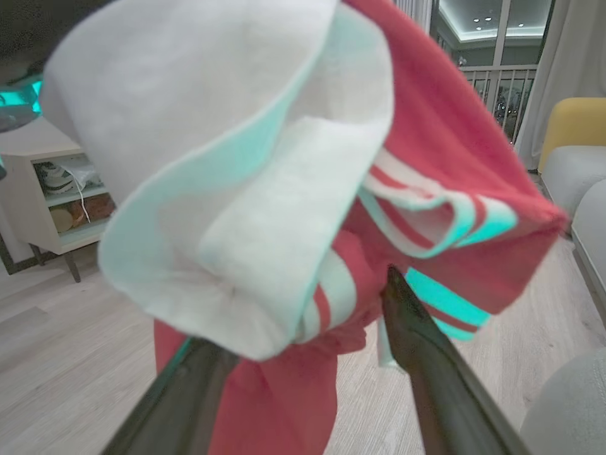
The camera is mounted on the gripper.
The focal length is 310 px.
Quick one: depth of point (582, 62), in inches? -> 101.8
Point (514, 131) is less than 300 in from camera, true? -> Yes
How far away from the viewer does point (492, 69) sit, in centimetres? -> 326.7
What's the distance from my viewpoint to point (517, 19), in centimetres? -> 307.5
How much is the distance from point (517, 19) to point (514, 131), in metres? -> 1.110
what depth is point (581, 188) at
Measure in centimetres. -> 140.3
